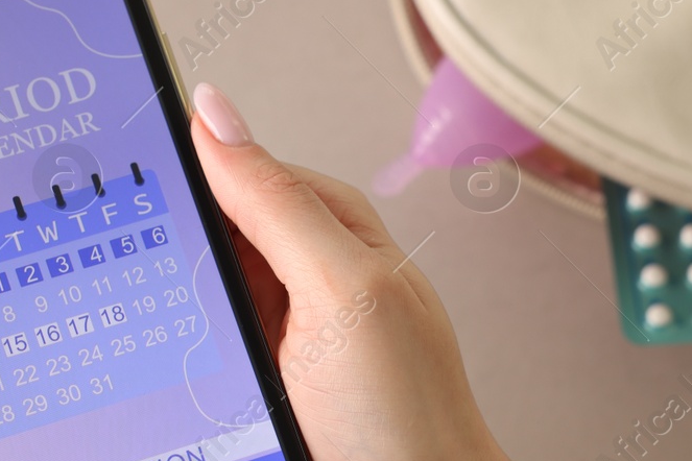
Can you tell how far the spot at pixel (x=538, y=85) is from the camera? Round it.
About 32 centimeters.
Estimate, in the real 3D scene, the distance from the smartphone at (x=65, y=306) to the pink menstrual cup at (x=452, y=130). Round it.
About 13 centimeters.
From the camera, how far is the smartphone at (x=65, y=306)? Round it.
About 27 centimeters.
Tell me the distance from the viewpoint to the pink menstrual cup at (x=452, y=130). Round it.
About 36 centimeters.
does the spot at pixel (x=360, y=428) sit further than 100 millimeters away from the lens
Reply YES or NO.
YES.
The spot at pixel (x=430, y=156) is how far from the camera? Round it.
About 37 centimeters.
